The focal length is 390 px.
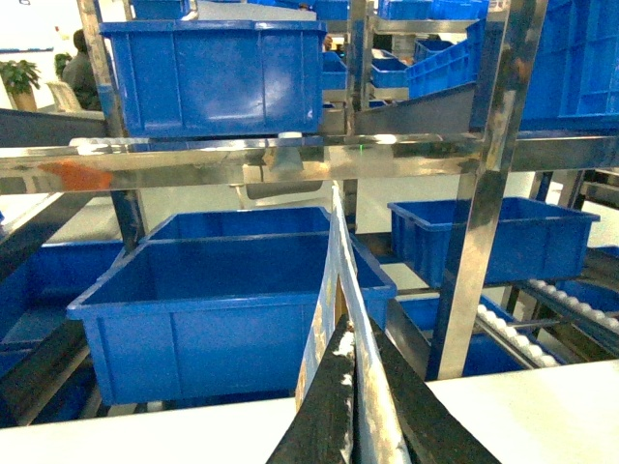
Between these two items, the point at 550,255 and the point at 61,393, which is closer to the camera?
the point at 61,393

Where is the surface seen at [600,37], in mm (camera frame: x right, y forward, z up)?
(299, 413, 218)

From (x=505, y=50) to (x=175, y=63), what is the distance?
0.473 m

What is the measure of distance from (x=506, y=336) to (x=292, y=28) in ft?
2.270

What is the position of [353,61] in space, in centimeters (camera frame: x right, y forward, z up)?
(9.2, 104.2, 48.4)

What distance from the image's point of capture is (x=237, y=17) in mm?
604

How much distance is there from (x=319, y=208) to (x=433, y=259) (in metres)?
0.373

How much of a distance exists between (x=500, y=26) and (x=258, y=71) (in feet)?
1.236

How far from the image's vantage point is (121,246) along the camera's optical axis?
1297 mm

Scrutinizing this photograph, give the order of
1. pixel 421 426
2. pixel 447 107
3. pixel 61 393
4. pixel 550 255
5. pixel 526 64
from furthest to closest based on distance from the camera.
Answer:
1. pixel 550 255
2. pixel 61 393
3. pixel 447 107
4. pixel 526 64
5. pixel 421 426

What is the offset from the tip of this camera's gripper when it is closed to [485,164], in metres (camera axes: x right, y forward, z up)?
(0.170, 0.319, 0.105)

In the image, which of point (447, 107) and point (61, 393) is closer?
point (447, 107)

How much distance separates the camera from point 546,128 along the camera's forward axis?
19.68 inches

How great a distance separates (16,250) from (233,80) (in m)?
0.465

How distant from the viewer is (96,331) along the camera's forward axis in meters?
0.537

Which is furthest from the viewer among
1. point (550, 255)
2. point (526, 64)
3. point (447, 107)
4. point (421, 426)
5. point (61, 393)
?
point (550, 255)

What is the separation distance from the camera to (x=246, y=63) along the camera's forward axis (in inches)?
24.17

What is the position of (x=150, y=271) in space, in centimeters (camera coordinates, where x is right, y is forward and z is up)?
(-36.3, 83.7, -6.5)

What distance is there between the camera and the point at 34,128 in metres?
0.679

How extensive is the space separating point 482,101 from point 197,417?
0.515 m

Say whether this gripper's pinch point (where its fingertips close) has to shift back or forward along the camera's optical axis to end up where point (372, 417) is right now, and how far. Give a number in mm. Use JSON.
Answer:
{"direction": "back", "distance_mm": 25}

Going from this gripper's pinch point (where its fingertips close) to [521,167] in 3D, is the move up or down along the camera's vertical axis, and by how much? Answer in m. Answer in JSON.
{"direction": "up", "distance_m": 0.104}

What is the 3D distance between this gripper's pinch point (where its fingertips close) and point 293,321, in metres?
0.490

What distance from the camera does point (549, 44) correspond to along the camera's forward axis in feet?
1.544

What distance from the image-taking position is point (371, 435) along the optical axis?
0.075 metres

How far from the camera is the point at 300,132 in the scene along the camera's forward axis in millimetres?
665
